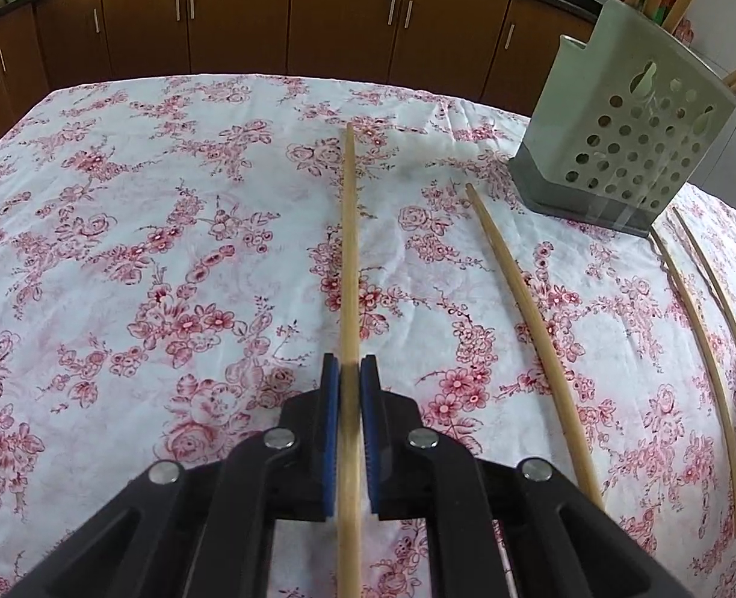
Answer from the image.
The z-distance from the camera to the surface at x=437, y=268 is 0.169m.
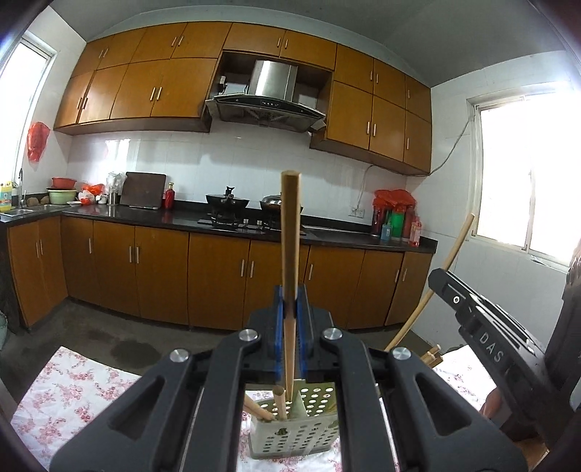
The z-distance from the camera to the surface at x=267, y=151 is 1.789m.
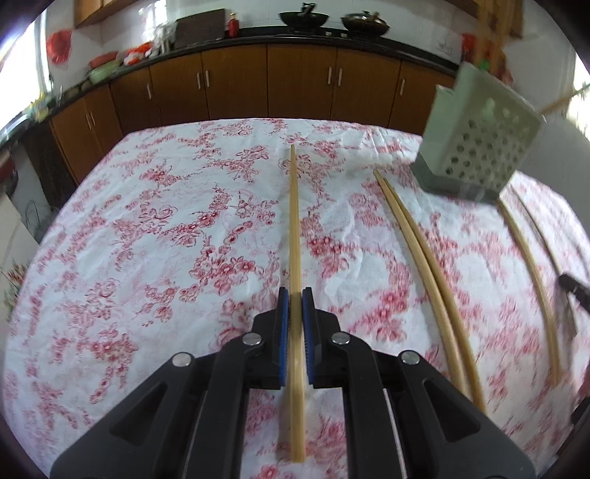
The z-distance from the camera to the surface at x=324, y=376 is 0.067m.
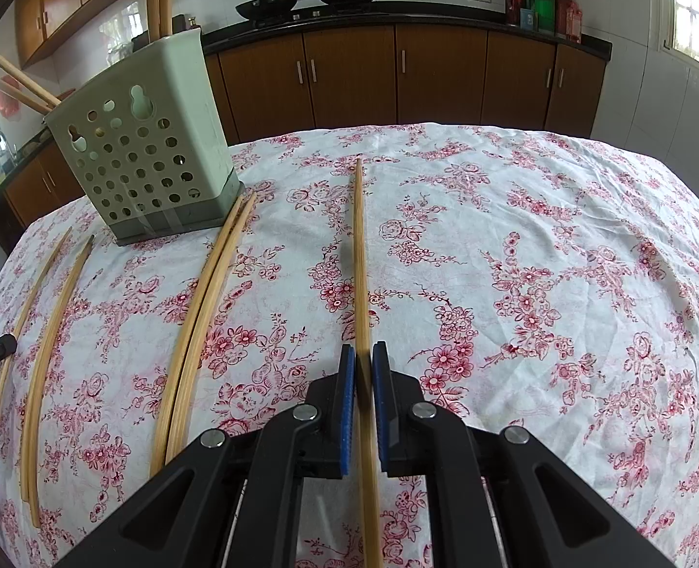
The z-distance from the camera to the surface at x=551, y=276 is 0.148m.
